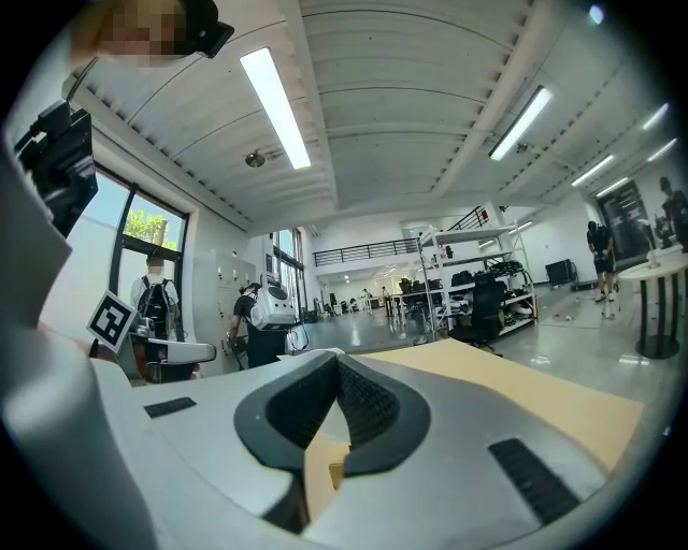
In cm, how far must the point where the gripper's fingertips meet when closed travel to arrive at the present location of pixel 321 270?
464.7

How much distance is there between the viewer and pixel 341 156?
1816 mm

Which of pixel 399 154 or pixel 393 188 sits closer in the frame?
pixel 399 154

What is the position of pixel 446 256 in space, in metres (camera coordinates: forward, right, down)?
(2.186, 1.565, -0.277)

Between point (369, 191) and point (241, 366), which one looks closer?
point (241, 366)

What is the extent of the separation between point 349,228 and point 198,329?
14.505 feet

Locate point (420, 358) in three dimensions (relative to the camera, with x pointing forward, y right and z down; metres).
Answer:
(0.733, 0.404, 0.428)

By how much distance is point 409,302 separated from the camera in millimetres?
4299

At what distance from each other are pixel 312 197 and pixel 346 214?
67.4 centimetres

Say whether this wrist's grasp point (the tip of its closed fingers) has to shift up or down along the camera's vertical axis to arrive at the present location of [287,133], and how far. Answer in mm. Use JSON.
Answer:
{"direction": "up", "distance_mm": 1256}

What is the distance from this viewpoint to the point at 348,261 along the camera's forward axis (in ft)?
15.50

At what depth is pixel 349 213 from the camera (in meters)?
2.81

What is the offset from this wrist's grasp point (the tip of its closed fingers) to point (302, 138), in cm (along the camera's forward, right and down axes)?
(106.5, -33.8, -126.1)

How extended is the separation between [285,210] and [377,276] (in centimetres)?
330.8

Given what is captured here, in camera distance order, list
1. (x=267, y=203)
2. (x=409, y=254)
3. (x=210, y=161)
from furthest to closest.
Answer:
(x=409, y=254)
(x=267, y=203)
(x=210, y=161)

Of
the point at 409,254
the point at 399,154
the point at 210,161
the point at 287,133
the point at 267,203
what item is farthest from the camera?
the point at 409,254

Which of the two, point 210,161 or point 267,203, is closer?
point 210,161

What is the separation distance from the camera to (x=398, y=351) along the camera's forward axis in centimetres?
88.0

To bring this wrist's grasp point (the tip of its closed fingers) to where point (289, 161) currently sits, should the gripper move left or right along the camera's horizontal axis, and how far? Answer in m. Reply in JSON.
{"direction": "left", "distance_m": 0.650}

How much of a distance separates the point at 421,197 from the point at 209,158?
11.099 feet

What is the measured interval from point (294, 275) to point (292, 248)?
31.52 inches

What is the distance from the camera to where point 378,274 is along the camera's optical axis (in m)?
4.98

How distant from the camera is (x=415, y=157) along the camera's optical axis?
187.9 cm

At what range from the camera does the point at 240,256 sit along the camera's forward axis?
2.72 meters

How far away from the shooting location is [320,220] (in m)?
2.92

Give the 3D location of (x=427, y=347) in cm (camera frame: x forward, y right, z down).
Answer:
(85.1, 50.4, 43.0)

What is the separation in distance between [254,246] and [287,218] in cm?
102.3
